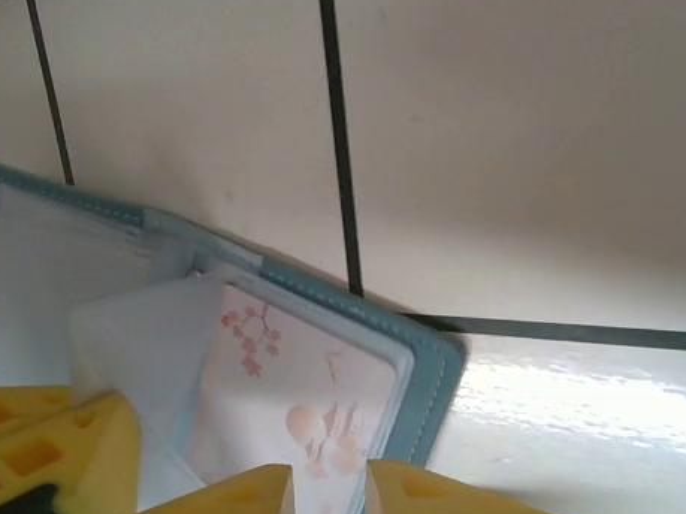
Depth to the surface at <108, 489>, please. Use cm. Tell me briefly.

Estimated at 12.2 cm.

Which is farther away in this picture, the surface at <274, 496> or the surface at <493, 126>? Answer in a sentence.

The surface at <493, 126> is further away.

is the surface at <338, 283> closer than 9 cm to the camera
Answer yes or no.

No

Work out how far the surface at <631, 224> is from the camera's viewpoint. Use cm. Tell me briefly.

11.8 cm, roughly.

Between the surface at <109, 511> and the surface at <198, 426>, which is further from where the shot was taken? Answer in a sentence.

It's the surface at <198, 426>.

